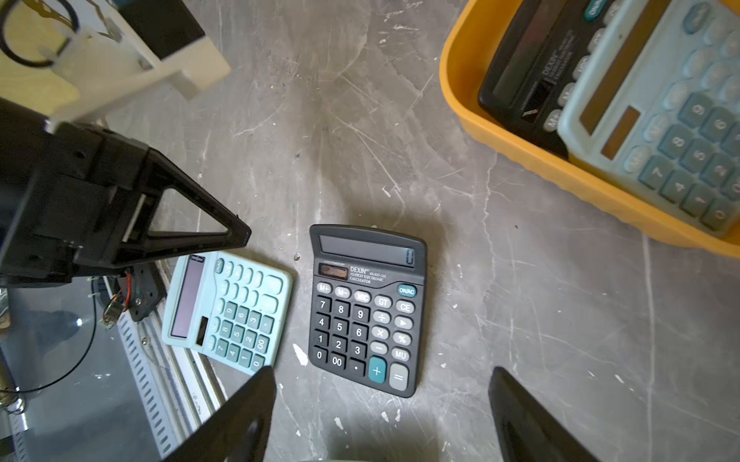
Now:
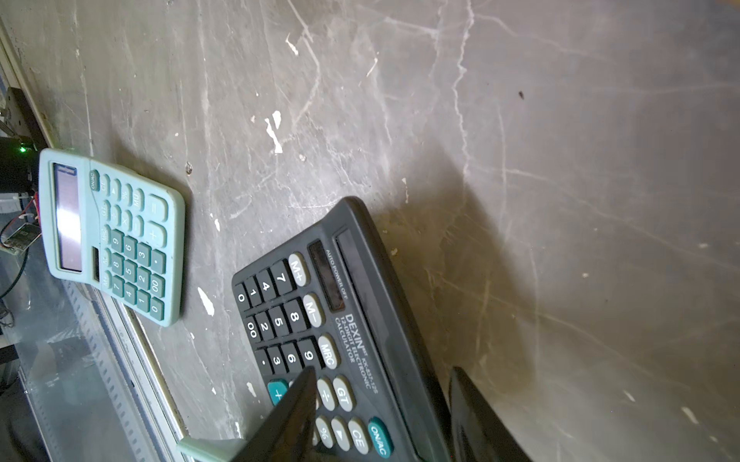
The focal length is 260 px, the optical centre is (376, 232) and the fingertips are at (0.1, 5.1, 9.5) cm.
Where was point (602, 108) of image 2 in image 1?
[553, 235]
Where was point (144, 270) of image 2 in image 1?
[251, 332]
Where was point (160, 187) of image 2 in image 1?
[277, 270]
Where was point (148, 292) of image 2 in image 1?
[251, 350]
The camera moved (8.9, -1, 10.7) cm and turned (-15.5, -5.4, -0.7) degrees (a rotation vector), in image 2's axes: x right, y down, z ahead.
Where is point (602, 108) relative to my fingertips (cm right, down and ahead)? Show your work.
In image 1: (553, 235)
Lens distortion: small, but non-square pixels can throw off triangulation
Estimated depth: about 10.0 cm
Right of the camera: about 8.7 cm
Down from the camera: about -4.4 cm
Offset = (right, down, depth) - fingertips = (8.7, -4.4, 10.0) - (0.1, 5.1, 9.5) = (8.6, -9.5, 0.5) cm
Between the fingers? no
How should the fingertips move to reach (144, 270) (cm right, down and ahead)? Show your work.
In image 1: (251, 332)
Lens distortion: small
Corrected for the turn = (251, 332) rotated by (15.5, 5.4, 0.7) degrees = (286, 254)
Disparity in x = 286 - 144 = 142 px
Pixels from centre = 286 - 376 = -90 px
Depth = (focal length * move right - pixels from centre * move ahead) / disparity = (260 * 8.9 - (-90) * 10.7) / 142 = (2314 - (-963)) / 142 = 3277 / 142 = 23.1 cm
Right of the camera: about -20.8 cm
Down from the camera: about 3.2 cm
Offset = (right, down, depth) - fingertips = (-20.8, 3.2, 23.1) - (0.1, 5.1, 9.5) = (-20.9, -1.9, 13.6) cm
Between the fingers? no
